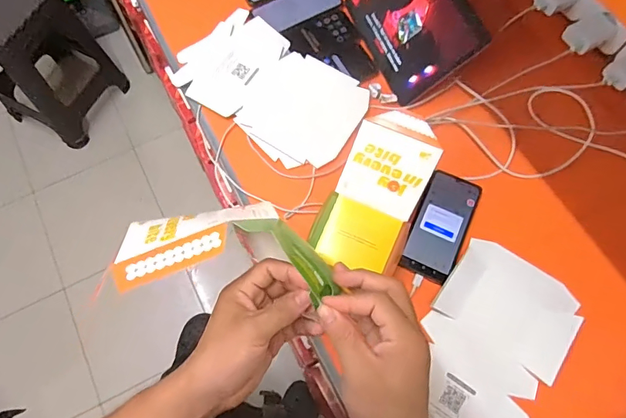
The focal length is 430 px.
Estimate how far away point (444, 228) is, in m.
0.644
